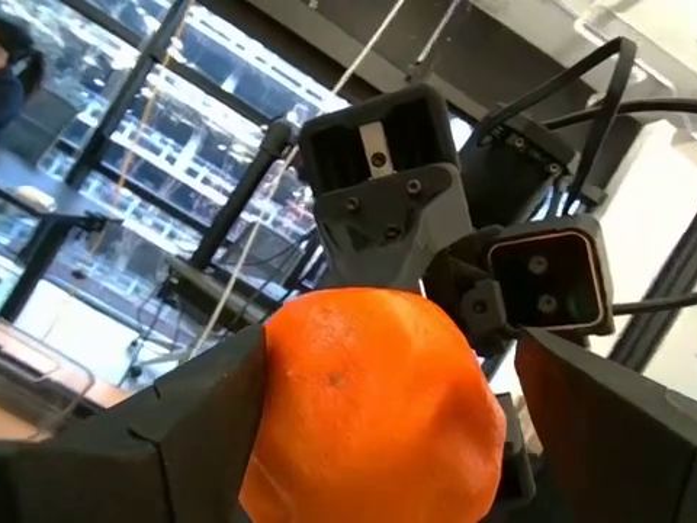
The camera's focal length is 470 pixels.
Question: What is the distance between the camera and the orange at 371,407? Roughly is fine.
Answer: Roughly 93 millimetres from the viewpoint.

Question: What is the distance between the camera and the spot at 227,148? Roughly is fine.
Answer: Roughly 2918 millimetres from the viewpoint.

Question: What is the distance between the camera and the spot at 643,459? Roughly is fine.
Answer: Roughly 67 millimetres from the viewpoint.

Question: What is the distance between the camera and the spot at 195,57? Roughly is fine.
Answer: Roughly 2891 millimetres from the viewpoint.

Question: What is the distance between the camera and the spot at 675,413? Roughly is fine.
Answer: Roughly 66 millimetres from the viewpoint.

